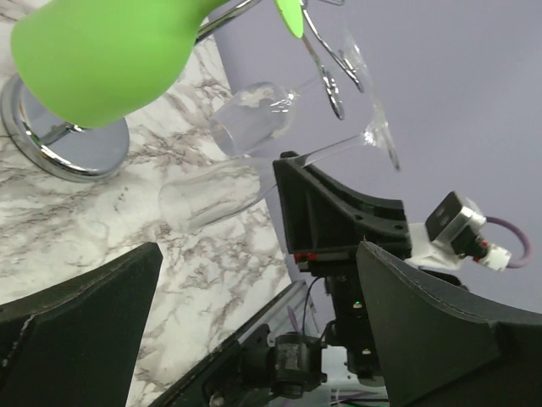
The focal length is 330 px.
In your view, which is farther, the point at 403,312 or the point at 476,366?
the point at 403,312

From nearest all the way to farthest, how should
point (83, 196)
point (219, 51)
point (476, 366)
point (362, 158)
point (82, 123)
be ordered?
point (476, 366) → point (82, 123) → point (83, 196) → point (362, 158) → point (219, 51)

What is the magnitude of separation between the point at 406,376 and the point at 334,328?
249 millimetres

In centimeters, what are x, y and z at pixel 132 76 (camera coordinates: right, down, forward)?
(-8.9, -8.2, 20.8)

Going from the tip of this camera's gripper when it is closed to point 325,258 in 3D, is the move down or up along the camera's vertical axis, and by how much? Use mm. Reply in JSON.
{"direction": "down", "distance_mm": 25}

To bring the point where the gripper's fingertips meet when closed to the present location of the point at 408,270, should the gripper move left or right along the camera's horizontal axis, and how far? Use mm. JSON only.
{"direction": "right", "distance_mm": 50}

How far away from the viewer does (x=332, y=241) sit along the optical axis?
0.279 metres

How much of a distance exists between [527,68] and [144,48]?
641 mm

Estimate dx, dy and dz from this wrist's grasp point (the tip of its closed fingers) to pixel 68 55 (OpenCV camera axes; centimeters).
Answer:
(-11.8, -11.1, 5.0)

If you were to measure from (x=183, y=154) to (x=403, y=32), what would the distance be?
1.581ft

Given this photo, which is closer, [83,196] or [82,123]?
[82,123]

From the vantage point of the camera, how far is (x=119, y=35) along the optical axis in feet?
0.629

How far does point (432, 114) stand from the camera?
0.639 meters

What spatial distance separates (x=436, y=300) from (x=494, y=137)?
0.648 m

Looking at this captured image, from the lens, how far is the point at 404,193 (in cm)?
68.7

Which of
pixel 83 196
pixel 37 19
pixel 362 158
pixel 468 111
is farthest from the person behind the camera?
pixel 362 158

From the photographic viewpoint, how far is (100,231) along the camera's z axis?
0.413m

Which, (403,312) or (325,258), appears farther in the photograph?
(325,258)

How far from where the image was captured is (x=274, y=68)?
767 mm

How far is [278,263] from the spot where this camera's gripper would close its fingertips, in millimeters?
626

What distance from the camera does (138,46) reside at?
196 mm

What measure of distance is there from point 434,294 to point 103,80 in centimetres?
21.7

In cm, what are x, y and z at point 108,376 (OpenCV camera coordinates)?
(-5.1, 5.3, 10.2)

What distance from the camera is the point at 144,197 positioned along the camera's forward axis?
0.485 meters

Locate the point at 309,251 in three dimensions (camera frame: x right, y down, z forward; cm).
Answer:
(3.1, 3.8, 28.5)

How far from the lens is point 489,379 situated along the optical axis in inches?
2.41

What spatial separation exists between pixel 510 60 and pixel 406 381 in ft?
2.209
